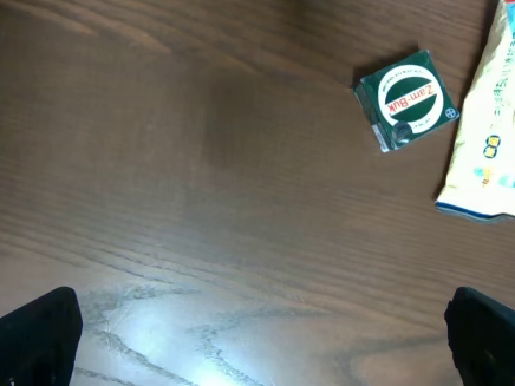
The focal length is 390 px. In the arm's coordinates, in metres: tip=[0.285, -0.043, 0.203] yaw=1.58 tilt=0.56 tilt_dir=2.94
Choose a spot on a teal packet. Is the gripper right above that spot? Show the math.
Teal packet: at (403, 96)
Where the gripper would land: (223, 240)
Offset right in the image ≈ 0.139 m
Offset up in the image ≈ 0.117 m
Image right, in the arm's axes = (cos(yaw), sin(yaw)) = (cos(1.58), sin(1.58)) = (-0.009, 1.000)
Image up, in the arm's axes = (-sin(yaw), cos(yaw)) = (-1.000, -0.009)
Move = offset right × image right + offset up × image up = 0.139 × (-0.009, 1.000) + 0.117 × (-1.000, -0.009) = (-0.118, 0.138) m
New position = tip + move = (0.285, -0.043) + (-0.118, 0.138) = (0.167, 0.095) m
Distance to move = √((-0.118)² + 0.138²) = 0.182 m
Lined up (within 0.02 m)? 0.182 ≥ 0.02, so no
